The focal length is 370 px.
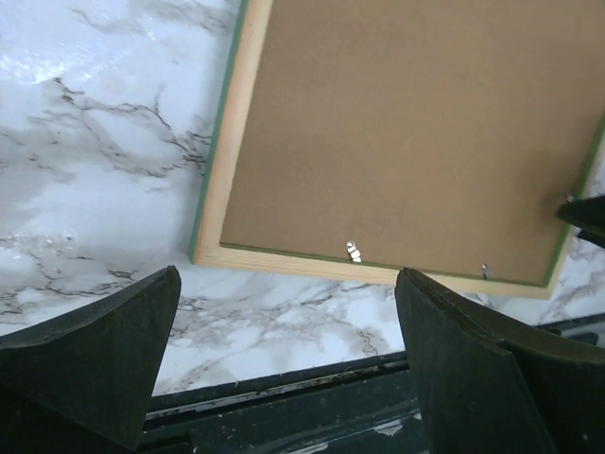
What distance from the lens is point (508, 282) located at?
0.42m

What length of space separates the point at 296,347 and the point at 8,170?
0.24m

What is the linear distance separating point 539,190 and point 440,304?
37.5cm

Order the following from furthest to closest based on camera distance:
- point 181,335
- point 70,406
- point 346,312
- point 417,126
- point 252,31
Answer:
1. point 346,312
2. point 417,126
3. point 181,335
4. point 252,31
5. point 70,406

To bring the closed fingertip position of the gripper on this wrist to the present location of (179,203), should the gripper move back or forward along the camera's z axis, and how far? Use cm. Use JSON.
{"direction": "forward", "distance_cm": 10.4}

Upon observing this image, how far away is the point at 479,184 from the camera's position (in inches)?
14.13

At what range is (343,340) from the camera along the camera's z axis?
351 millimetres

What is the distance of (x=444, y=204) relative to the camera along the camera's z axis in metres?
0.35

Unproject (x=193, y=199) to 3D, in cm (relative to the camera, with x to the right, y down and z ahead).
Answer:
(-7.7, -2.2, 25.7)

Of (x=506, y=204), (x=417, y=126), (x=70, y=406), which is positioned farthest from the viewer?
(x=506, y=204)

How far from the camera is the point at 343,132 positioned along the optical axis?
0.28 metres

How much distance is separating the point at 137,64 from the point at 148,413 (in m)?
0.25

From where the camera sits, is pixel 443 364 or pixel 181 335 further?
pixel 181 335

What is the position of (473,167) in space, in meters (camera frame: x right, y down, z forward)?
(0.159, -0.060, 0.349)

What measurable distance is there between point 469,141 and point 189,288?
0.28 m

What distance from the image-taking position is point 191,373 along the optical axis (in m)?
0.29

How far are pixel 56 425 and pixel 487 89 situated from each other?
0.37 meters

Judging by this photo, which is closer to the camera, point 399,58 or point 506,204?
point 399,58

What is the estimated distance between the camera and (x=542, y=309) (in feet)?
1.61

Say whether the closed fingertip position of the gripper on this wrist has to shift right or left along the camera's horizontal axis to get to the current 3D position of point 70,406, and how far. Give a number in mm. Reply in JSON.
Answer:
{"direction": "left", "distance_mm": 44}

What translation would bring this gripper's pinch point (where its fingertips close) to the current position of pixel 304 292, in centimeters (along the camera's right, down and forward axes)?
(0.6, 3.4, 16.8)

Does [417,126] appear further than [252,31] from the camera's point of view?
Yes

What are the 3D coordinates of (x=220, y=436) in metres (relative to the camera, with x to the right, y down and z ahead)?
(-0.074, 0.179, 0.320)

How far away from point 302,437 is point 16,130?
34.2 cm

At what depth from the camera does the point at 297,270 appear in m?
0.29

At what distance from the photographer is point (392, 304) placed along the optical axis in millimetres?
366

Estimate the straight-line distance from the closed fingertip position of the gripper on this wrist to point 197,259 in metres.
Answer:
0.12
